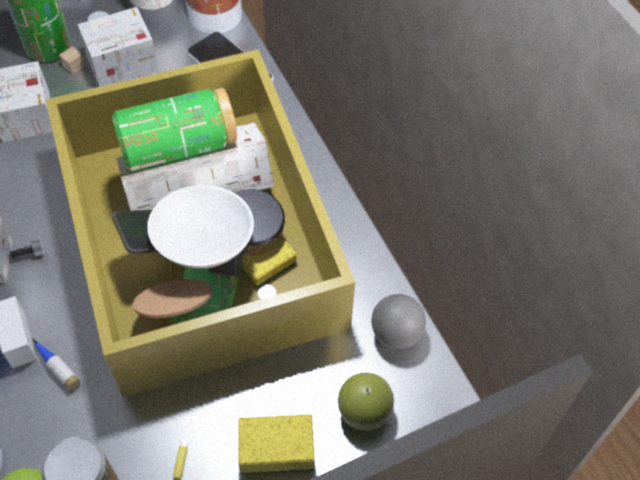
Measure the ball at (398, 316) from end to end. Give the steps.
Actual size ≈ 6.7 cm
Edge pixels: (398, 294), (398, 348)
Size in the image = 348 − 294 = 54 px
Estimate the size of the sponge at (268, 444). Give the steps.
Actual size ≈ 8.7 cm
Edge pixels: (238, 446), (313, 442)
Size in the image = √((313 − 238)² + (446 − 442)²) = 75 px
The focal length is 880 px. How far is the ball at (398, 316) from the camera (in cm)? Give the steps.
Depth = focal length × actual size ÷ size in the image = 880 × 6.7 ÷ 54 = 109.2 cm
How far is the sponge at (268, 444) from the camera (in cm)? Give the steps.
Depth = focal length × actual size ÷ size in the image = 880 × 8.7 ÷ 75 = 102.1 cm
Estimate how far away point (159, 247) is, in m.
1.083
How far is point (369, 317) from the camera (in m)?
1.153
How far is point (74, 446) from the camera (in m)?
0.929
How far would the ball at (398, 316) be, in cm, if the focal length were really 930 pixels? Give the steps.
Depth = focal length × actual size ÷ size in the image = 930 × 6.7 ÷ 54 = 115.4 cm
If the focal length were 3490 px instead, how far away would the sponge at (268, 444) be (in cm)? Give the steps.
Depth = focal length × actual size ÷ size in the image = 3490 × 8.7 ÷ 75 = 404.8 cm
